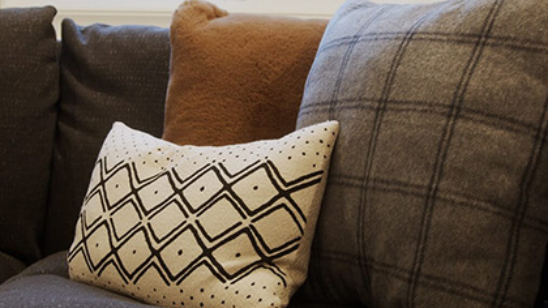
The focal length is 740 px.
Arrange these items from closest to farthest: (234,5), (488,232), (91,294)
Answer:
(488,232) < (91,294) < (234,5)

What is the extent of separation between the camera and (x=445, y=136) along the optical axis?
889 millimetres

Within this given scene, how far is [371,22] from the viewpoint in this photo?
42.2 inches

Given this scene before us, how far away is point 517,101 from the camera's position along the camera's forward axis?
2.83ft

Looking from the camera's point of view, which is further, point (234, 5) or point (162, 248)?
point (234, 5)

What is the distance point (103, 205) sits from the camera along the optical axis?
1.09m

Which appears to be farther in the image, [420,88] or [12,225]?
[12,225]

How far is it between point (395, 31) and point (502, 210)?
0.96 feet

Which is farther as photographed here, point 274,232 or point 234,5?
point 234,5

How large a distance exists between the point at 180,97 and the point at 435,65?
0.51 m

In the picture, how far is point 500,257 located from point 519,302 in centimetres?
5

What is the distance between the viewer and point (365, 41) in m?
1.04

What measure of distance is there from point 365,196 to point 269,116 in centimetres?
36

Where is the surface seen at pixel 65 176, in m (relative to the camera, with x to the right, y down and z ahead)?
(-0.41, 0.05, 1.44)

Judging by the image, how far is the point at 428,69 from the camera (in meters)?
0.94

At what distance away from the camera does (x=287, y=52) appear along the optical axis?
1.29 m

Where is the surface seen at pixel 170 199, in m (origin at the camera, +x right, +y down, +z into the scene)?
(-0.14, 0.06, 1.02)

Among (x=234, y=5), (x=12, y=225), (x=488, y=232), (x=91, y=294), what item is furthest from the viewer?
(x=234, y=5)

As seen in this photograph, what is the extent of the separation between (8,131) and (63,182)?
0.48ft

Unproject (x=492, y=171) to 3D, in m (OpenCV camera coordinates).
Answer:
(0.24, 0.02, 0.85)

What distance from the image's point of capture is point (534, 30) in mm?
885

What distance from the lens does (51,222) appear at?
1.45m

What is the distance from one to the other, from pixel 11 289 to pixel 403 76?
631mm
